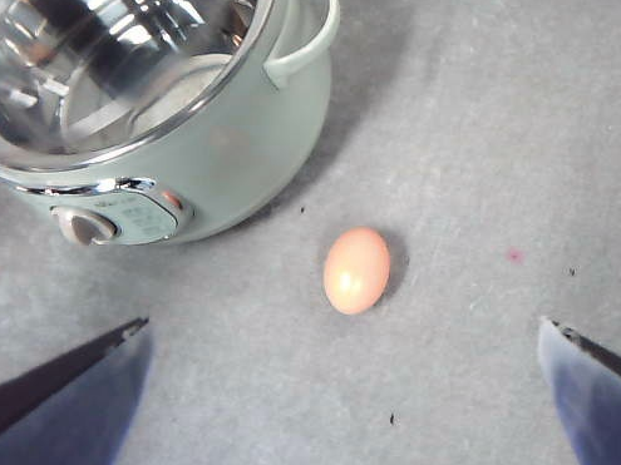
How far ahead of the fingertips, along the gripper's axis, is the egg?
210 mm.
how far is the pot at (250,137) off the gripper centerline, left or right?
Best guess: 68 mm to the left.
How far in front of the tool tip does the pot sit along the approach axis, ignoring sideways offset?
234 mm in the pointing direction.
